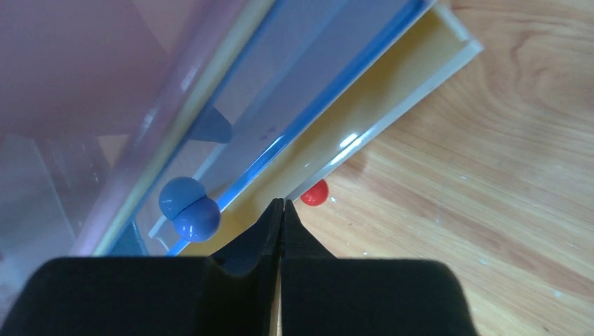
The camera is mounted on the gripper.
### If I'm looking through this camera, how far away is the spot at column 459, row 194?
184 mm.

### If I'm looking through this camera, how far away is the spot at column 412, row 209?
201 mm.

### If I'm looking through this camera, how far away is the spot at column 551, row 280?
173 mm.

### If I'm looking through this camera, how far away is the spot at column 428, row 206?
195 mm.

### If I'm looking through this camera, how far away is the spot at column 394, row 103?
183 mm.

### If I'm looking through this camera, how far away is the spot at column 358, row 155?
208 mm.

